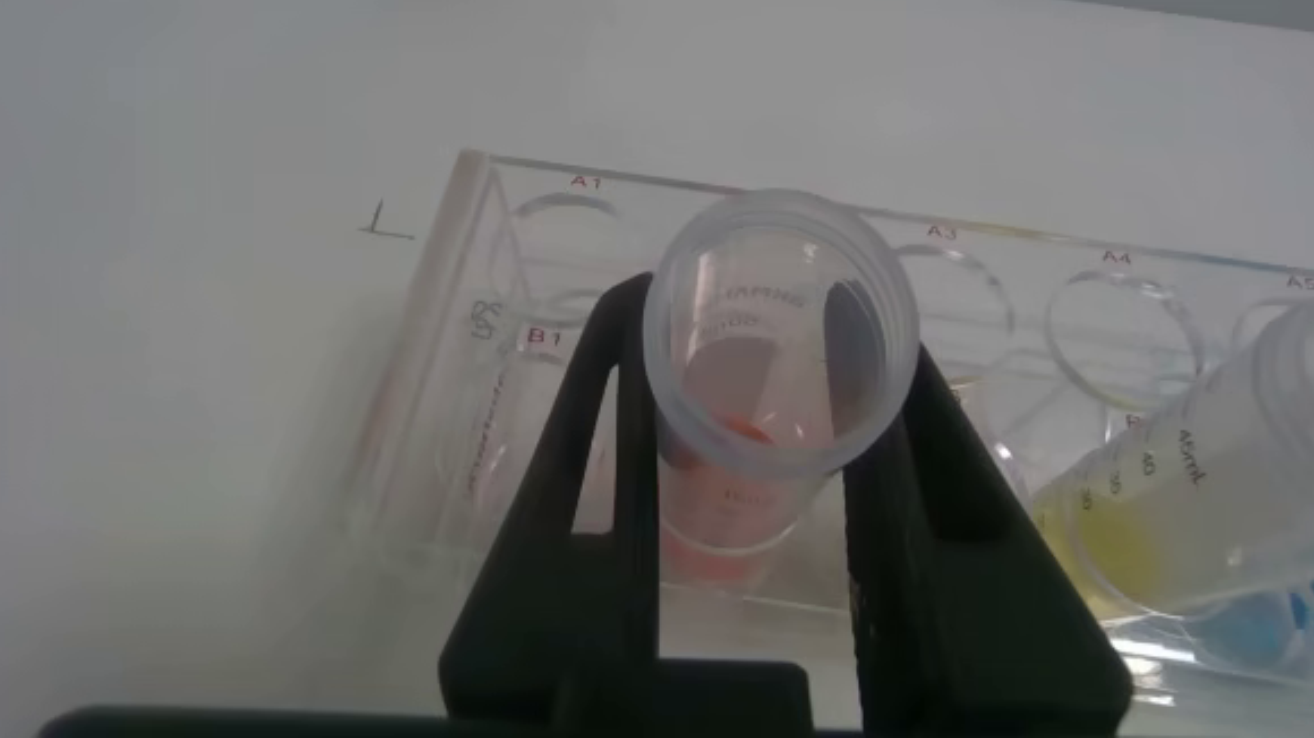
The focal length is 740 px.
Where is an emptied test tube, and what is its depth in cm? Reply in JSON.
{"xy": [782, 299], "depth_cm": 11.3}
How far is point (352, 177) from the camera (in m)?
0.244
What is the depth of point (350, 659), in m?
0.175
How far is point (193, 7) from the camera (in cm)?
28.1
